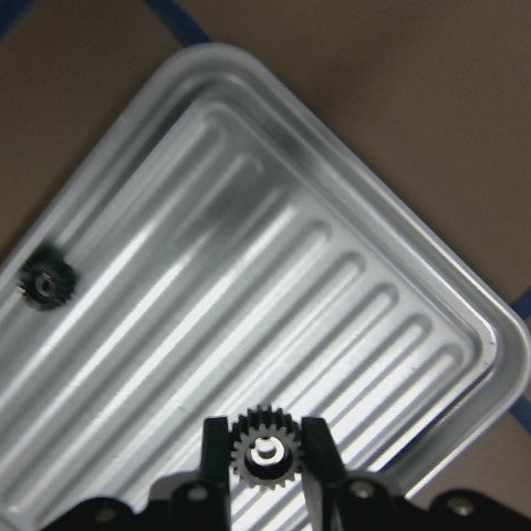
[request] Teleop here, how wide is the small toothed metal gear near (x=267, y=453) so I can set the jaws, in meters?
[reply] 0.019 m
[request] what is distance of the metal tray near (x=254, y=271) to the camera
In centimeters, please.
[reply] 22.7 cm
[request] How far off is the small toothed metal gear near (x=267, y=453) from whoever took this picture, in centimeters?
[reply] 14.2 cm
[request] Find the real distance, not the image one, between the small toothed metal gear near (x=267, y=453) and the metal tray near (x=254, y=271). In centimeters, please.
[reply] 9.8 cm
